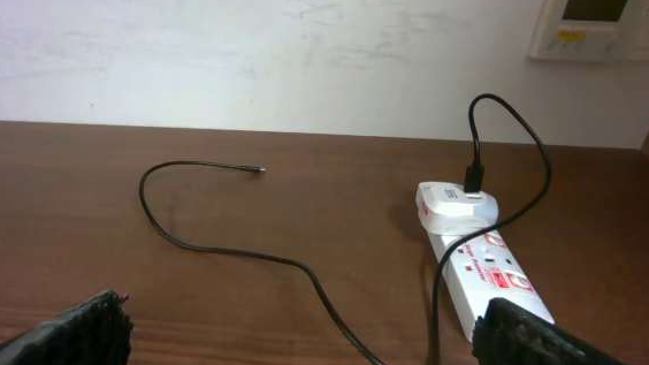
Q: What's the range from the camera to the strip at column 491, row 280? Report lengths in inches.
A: roughly 12.6 inches
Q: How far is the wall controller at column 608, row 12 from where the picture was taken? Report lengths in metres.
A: roughly 0.539 metres
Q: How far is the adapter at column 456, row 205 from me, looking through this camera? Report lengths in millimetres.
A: roughly 362 millimetres
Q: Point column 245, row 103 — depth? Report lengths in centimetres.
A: roughly 60.0 centimetres
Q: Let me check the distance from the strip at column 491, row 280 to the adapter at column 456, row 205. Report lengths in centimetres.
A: roughly 7.5 centimetres
